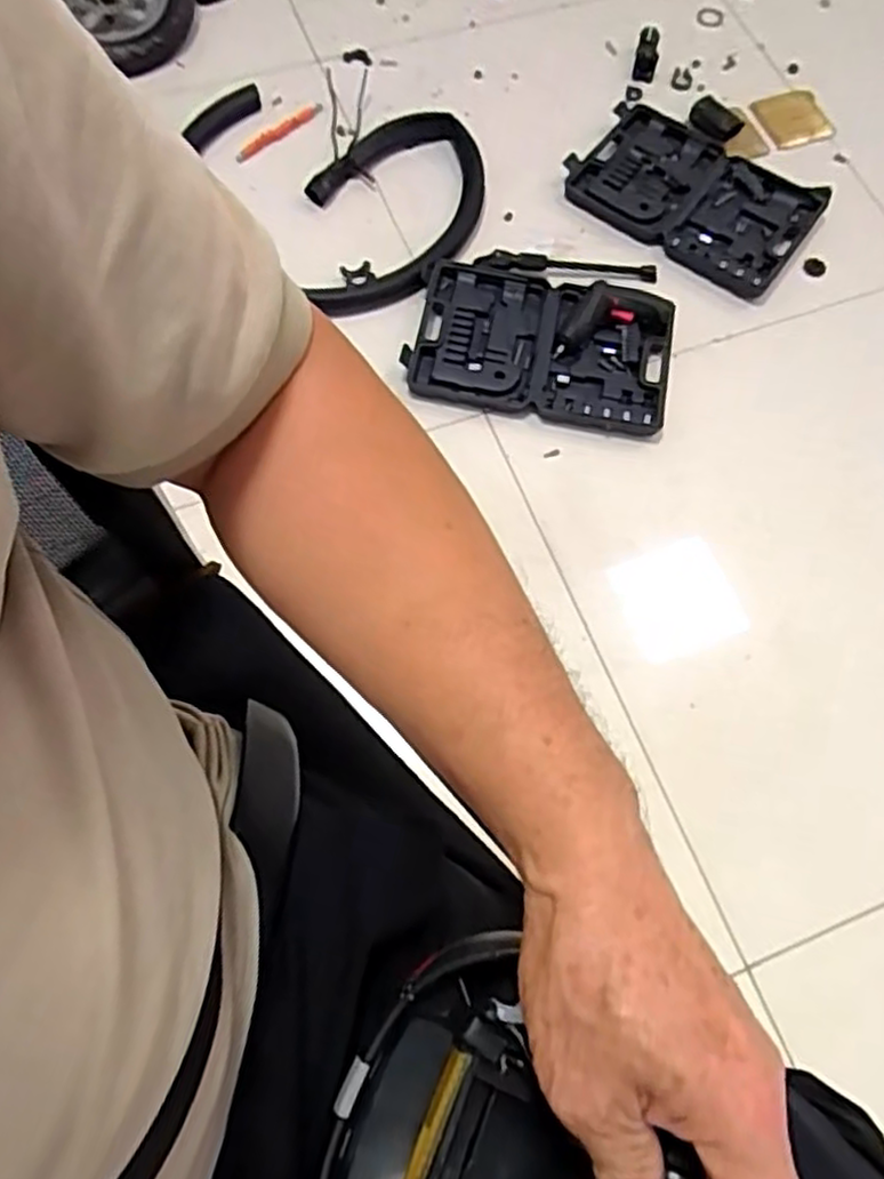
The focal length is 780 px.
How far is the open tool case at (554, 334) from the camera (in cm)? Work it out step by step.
Edges: (401, 350), (669, 383)
Actual size ≈ 40.6 cm
Size in the image = sqrt((669 - 401)^2 + (383 - 350)^2) = 270 px
Depth = focal length * actual size / size in the image = 780 * 40.6 / 270 = 117.3 cm
